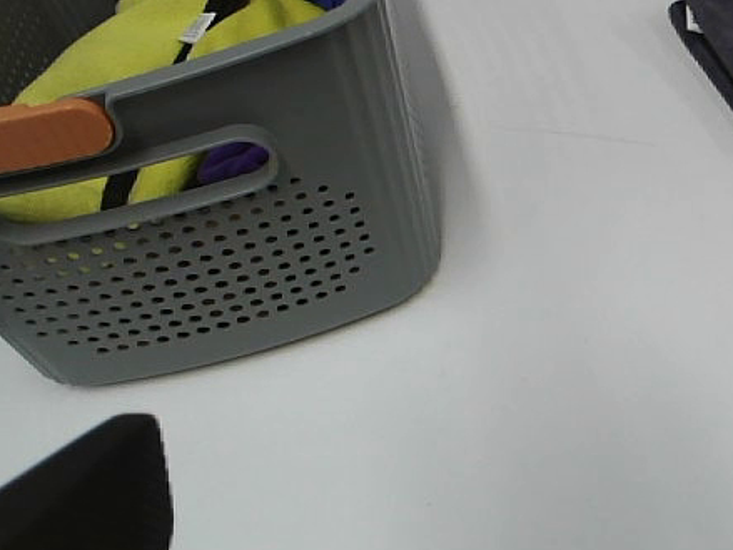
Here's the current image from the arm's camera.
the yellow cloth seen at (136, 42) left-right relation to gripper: left
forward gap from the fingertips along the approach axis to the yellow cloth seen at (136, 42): 37 centimeters
